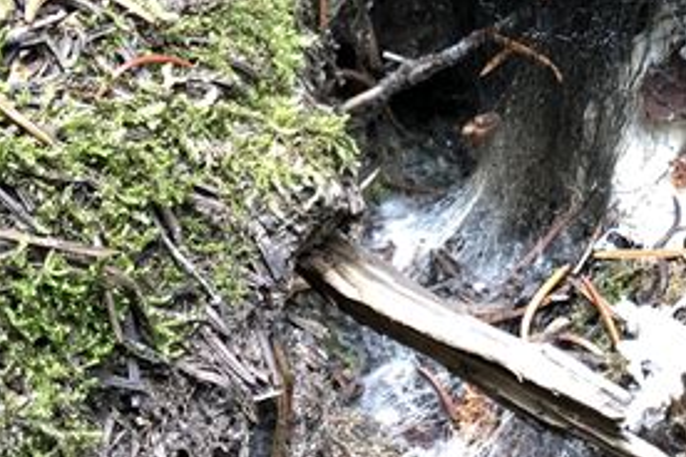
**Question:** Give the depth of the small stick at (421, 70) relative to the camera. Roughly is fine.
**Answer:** 402mm

